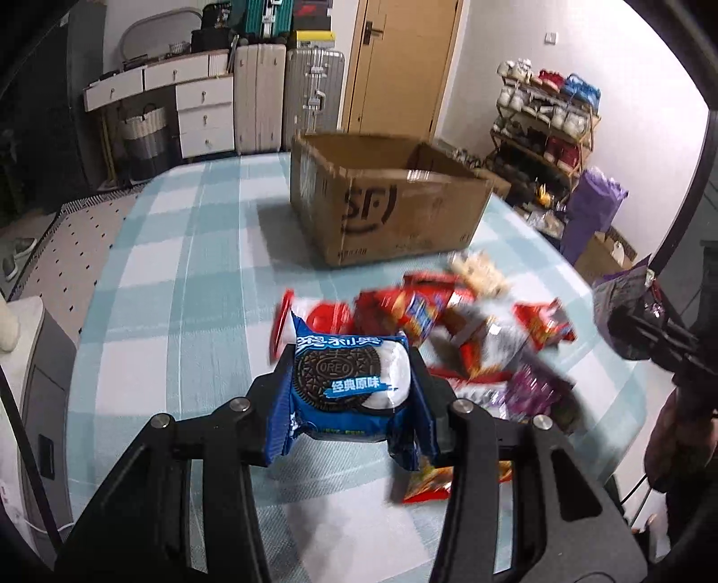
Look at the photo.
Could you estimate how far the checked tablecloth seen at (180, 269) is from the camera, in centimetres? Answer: 30.9 cm
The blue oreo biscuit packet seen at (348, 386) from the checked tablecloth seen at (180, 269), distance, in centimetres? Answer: 31.5 cm
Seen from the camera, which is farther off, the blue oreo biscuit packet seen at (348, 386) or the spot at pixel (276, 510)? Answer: the spot at pixel (276, 510)
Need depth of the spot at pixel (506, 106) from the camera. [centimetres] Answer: 152.4 cm
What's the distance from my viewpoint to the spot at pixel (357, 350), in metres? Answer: 0.103 m
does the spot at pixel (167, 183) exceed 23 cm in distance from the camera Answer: yep
